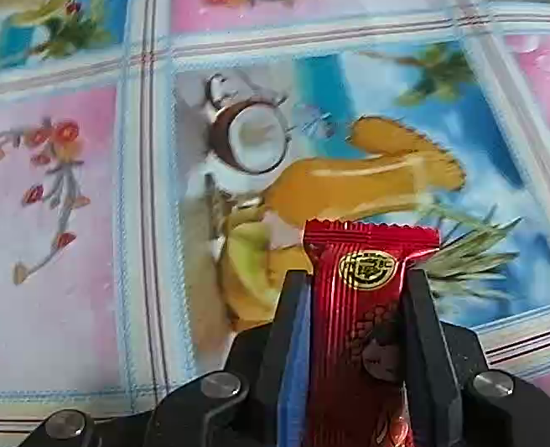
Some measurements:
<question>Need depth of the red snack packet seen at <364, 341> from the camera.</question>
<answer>roughly 10.9 cm</answer>
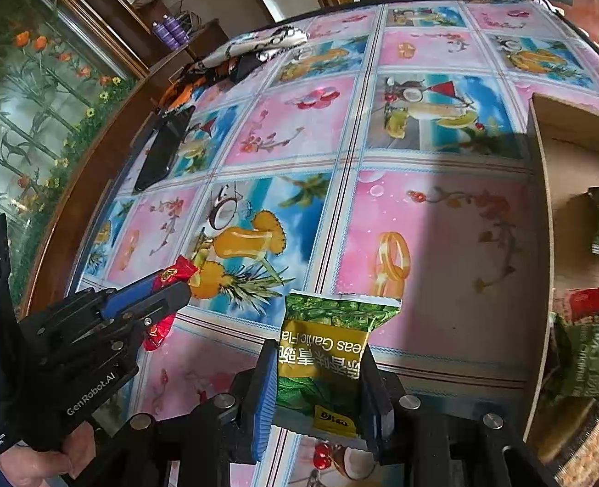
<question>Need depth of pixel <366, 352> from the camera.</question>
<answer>roughly 9.9 cm</answer>
